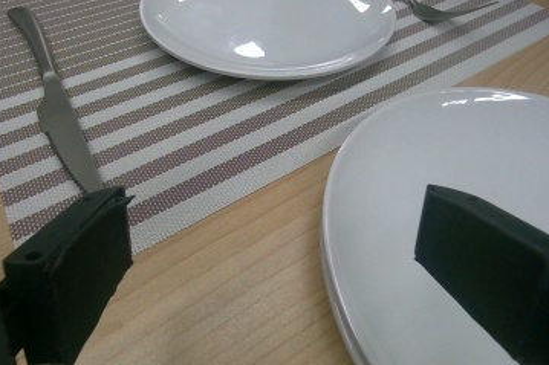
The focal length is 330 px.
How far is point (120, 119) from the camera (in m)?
0.208
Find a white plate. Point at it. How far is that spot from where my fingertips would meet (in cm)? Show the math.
Where the fingertips would meet: at (266, 203), depth ≈ 11.4 cm
White plate: at (254, 38), depth ≈ 25.5 cm
Ahead = object depth - fingertip depth = 25.5 - 11.4 = 14.1 cm
Right of the fingertips ≈ 0.3 cm
Down from the fingertips ≈ -11.8 cm
Total distance = sqrt(ahead^2 + right^2 + down^2) = sqrt(14.1^2 + 0.3^2 + (-11.8)^2) = 18.4 cm
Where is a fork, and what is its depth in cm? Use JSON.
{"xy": [432, 16], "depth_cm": 28.5}
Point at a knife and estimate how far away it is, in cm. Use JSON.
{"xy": [55, 112], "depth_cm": 20.5}
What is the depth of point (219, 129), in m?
0.205
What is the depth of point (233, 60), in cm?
23.5
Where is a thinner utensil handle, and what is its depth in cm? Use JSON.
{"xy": [40, 46], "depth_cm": 24.4}
